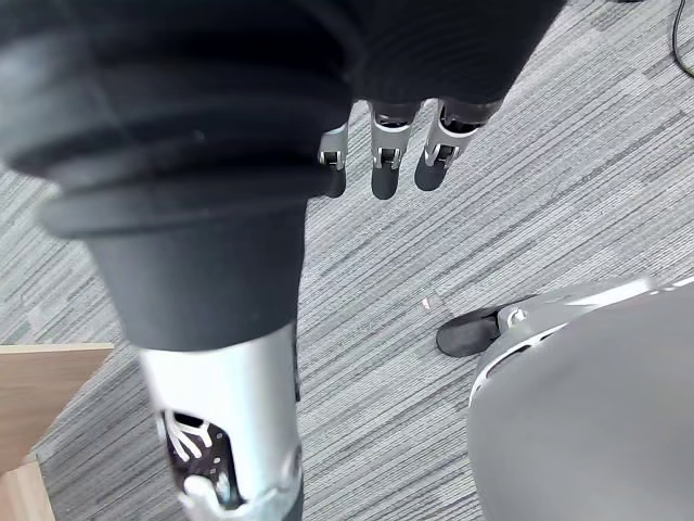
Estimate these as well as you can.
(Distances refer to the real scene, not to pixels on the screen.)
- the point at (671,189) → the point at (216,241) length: 733 millimetres.
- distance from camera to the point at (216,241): 42 millimetres.
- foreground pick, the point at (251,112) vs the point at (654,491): The point at (251,112).
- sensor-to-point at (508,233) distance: 568 millimetres.
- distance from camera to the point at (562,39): 575 millimetres.
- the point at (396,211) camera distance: 631 millimetres.
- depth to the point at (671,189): 508 millimetres.
